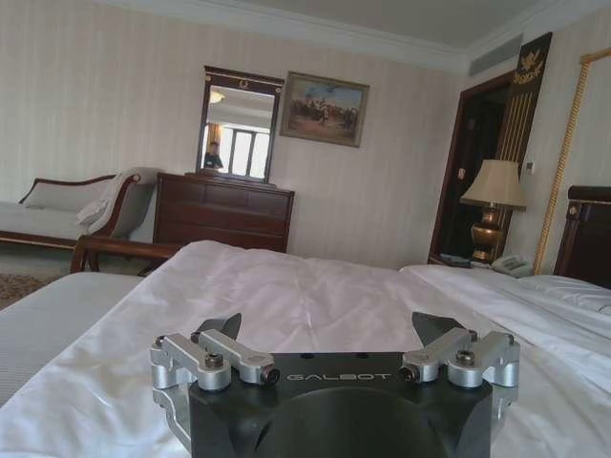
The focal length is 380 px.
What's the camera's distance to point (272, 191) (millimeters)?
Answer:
Point (272, 191) sits about 3307 millimeters away.
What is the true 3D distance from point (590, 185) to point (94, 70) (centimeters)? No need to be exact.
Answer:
They're about 398 centimeters apart.
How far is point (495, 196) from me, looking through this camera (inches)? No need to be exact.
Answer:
It's about 100 inches away.
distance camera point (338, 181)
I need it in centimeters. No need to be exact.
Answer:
Estimated at 382 centimeters.
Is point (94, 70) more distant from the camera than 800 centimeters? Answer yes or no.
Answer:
No.
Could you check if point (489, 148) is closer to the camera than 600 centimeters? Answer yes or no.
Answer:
Yes.
